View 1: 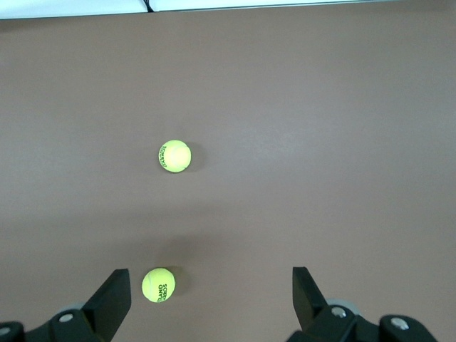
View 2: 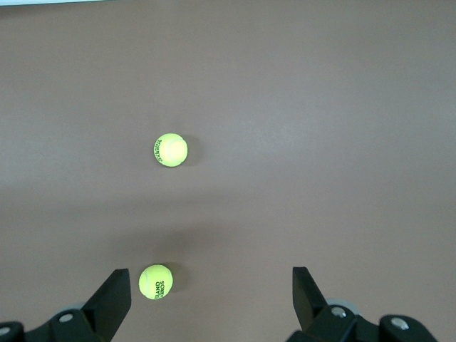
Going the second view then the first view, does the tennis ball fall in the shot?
yes

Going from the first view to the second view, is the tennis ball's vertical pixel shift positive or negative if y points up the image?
positive

